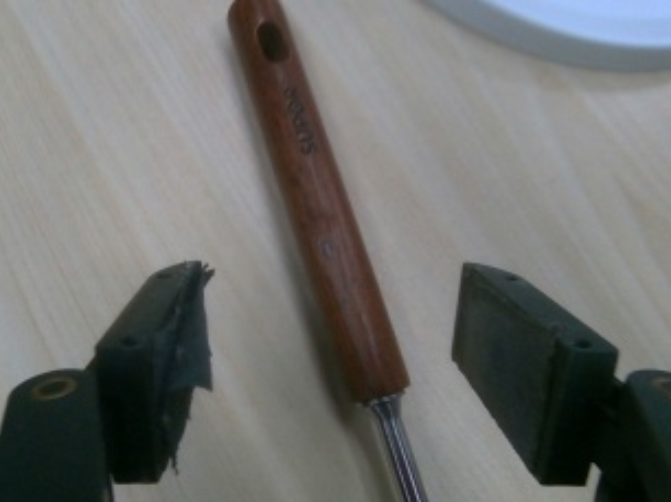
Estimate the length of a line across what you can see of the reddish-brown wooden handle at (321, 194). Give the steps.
Physical size ≈ 1.5 cm
Endpoints: (288, 206), (342, 188)
Size in pixels = √((342 − 288)² + (206 − 188)²) = 57 px
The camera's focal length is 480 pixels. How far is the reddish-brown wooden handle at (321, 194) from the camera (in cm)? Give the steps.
Depth = focal length × physical size / size in pixels = 480 × 1.5 / 57 = 12.6 cm
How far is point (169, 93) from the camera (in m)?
0.151
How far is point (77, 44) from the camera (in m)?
0.152
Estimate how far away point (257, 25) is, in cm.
13.9
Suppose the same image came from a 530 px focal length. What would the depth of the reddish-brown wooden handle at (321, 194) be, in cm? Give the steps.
Depth = focal length × physical size / size in pixels = 530 × 1.5 / 57 = 13.9 cm
